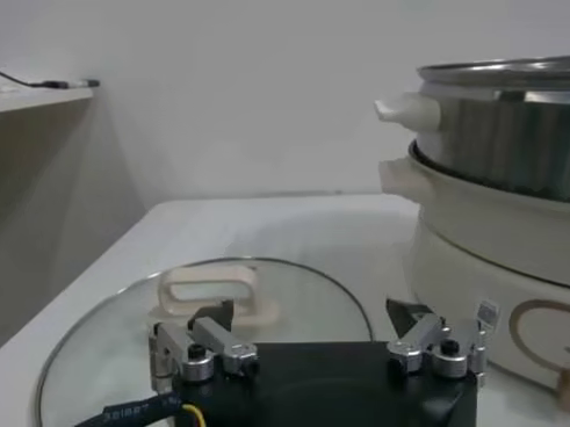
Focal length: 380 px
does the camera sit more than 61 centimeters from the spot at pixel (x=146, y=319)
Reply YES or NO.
NO
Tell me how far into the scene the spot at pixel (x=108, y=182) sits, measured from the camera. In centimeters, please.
It's about 72.4 centimeters away.
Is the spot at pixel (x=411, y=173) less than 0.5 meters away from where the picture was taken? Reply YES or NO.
YES
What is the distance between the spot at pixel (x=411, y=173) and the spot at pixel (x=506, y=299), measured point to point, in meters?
Roughly 0.123 meters in a straight line.
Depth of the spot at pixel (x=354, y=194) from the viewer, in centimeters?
Approximately 68.7 centimeters.
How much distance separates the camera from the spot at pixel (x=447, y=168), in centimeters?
The spot at pixel (x=447, y=168) sits about 28.4 centimeters away.
